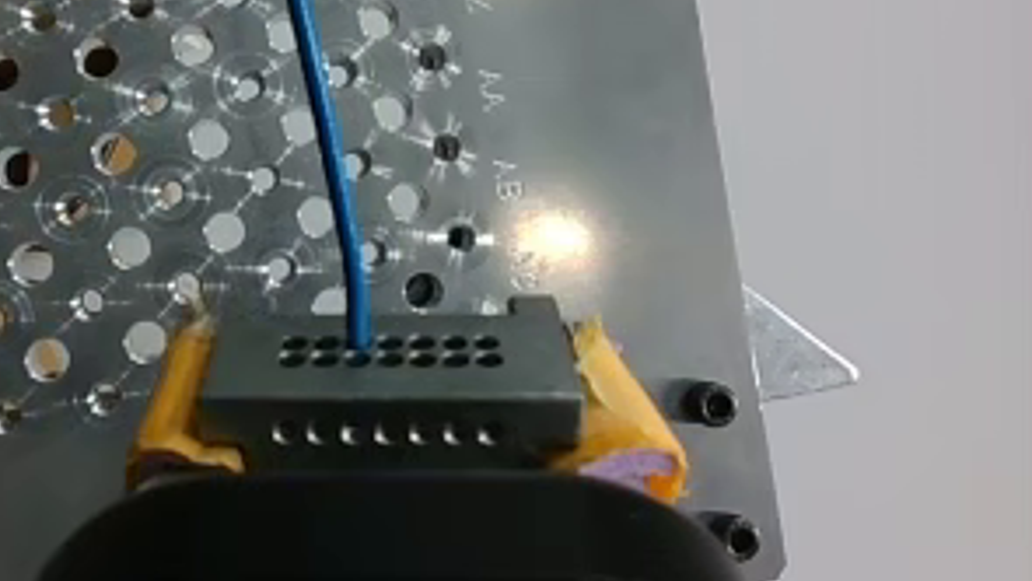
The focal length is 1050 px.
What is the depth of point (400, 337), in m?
0.12
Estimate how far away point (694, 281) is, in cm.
23.6
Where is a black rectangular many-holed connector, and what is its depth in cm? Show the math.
Position in the image: (460, 397)
Edge pixels: (204, 383), (578, 383)
Size in pixels = 578 − 204 = 374 px
Physical size ≈ 4.1 cm
Distance = focal length × physical size ÷ size in pixels = 1050 × 4.1 ÷ 374 = 11.5 cm
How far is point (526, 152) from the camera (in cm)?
23.1
